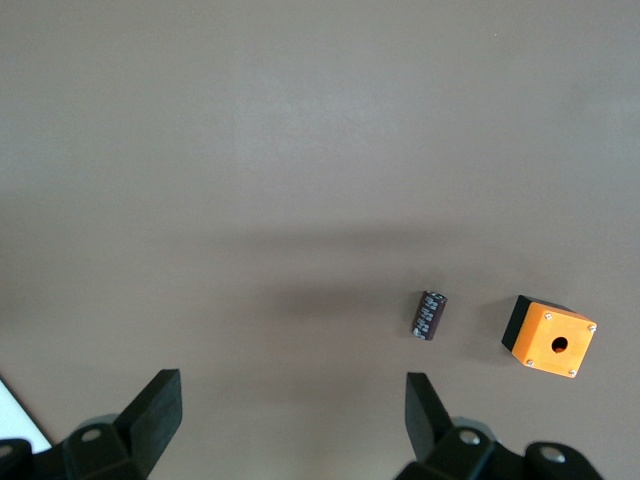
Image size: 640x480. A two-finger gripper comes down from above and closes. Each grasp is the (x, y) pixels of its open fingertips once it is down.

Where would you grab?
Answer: [[411, 308], [443, 318]]

